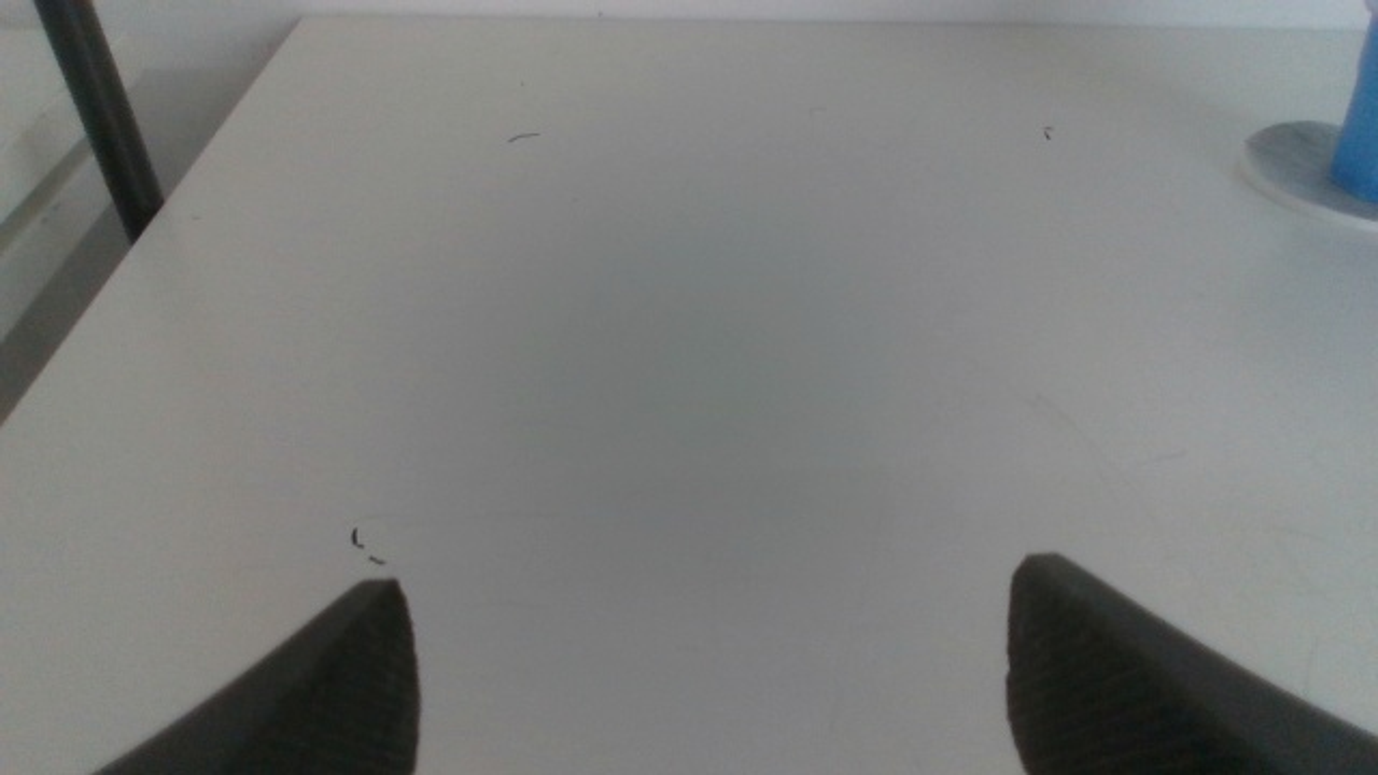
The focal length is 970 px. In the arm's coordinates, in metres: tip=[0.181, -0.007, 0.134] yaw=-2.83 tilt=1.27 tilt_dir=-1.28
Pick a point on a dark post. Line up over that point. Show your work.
Dark post: at (97, 108)
Spot straight below the gripper: below the picture
Error right in the picture: about -0.227 m
Error up in the picture: about 0.299 m
Picture right, in the arm's axes = (cos(yaw), sin(yaw)) = (cos(-2.83), sin(-2.83)) = (-0.952, -0.307)
Picture up, in the arm's axes = (-sin(yaw), cos(yaw)) = (0.307, -0.952)
Move = error right * picture right + error up * picture up = -0.227 * (-0.952, -0.307) + 0.299 * (0.307, -0.952) = (0.308, -0.215) m
Goal = tip + move = (0.181, -0.007) + (0.308, -0.215) = (0.489, -0.222) m
Distance to move = sqrt(0.308^2 + (-0.215)^2) = 0.376 m
Lined up to begin with (within 0.02 m)? 0.376 >= 0.02, so no
